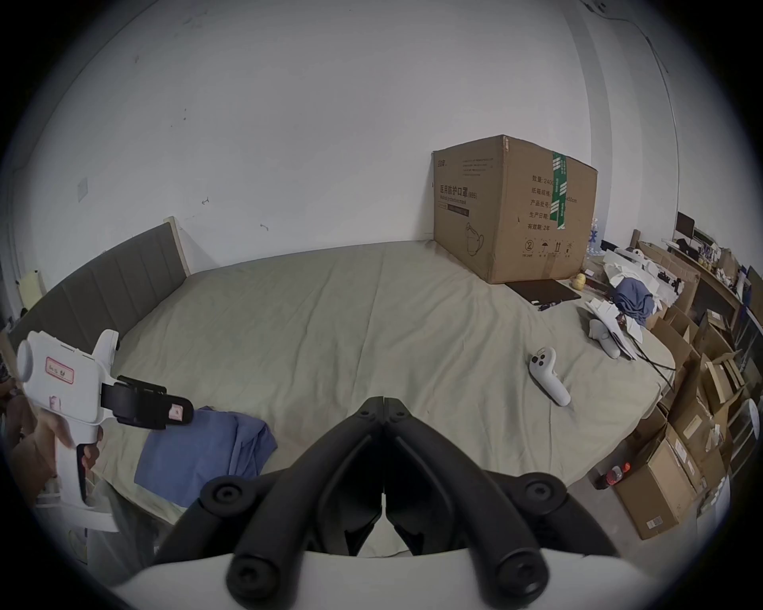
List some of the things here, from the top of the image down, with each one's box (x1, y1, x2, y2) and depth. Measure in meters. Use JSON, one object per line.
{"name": "large brown cardboard box", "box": [434, 135, 597, 284], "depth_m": 0.596}
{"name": "white game controller", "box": [529, 347, 571, 406], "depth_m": 0.359}

